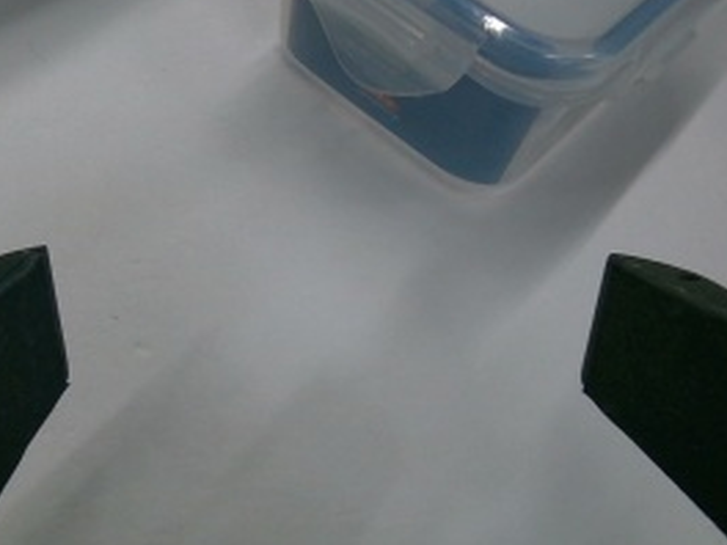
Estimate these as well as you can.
<question>Less than 7 cm between the lens and the surface at <61, 452>?</question>
<answer>no</answer>
<question>Range to the surface at <331, 268>?</question>
<answer>14.5 cm</answer>
<question>What's the 3D distance the surface at <318, 477> to the surface at <177, 177>?</question>
<answer>8.2 cm</answer>
